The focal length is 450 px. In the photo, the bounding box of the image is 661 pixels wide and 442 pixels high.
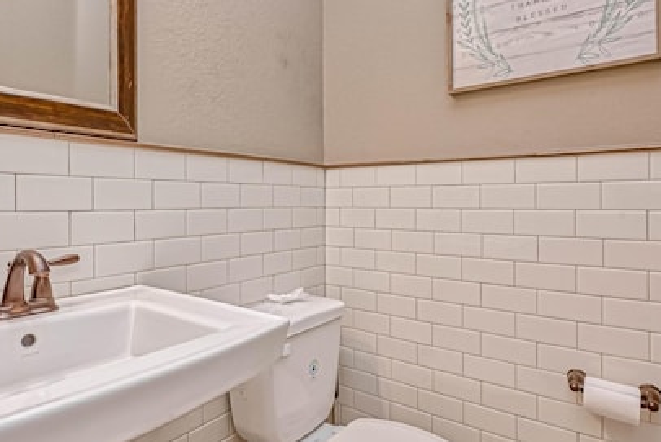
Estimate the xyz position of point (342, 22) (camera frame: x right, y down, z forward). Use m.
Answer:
(0.04, -0.76, 1.67)

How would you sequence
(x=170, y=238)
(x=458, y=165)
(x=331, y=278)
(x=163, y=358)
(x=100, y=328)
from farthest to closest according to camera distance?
(x=331, y=278) > (x=458, y=165) > (x=170, y=238) > (x=100, y=328) > (x=163, y=358)

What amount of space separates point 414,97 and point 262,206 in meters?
0.63

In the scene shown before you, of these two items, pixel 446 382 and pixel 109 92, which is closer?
pixel 109 92

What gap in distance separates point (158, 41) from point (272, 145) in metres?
0.50

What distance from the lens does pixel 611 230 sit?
124cm

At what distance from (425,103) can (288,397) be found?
994 mm

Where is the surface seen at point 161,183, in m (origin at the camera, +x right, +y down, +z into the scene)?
(-0.44, -0.10, 1.14)

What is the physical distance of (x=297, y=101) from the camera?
1.59m

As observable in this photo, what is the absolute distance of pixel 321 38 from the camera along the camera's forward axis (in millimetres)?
1707

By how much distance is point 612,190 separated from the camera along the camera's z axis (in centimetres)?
123

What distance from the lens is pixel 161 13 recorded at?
1111mm

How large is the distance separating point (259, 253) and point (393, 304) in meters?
0.50

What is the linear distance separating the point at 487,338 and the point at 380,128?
2.48 ft

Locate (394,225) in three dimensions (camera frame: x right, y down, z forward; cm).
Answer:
(22, 1, 159)

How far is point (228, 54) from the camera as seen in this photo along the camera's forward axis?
4.28 feet

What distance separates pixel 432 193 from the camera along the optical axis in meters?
1.51

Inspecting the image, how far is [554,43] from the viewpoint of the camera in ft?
4.18

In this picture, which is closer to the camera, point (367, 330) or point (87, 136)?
point (87, 136)

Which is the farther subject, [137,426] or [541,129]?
[541,129]

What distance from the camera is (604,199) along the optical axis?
1.24 m

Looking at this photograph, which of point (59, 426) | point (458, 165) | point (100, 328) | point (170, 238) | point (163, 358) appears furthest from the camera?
point (458, 165)

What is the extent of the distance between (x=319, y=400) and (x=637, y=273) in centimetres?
93
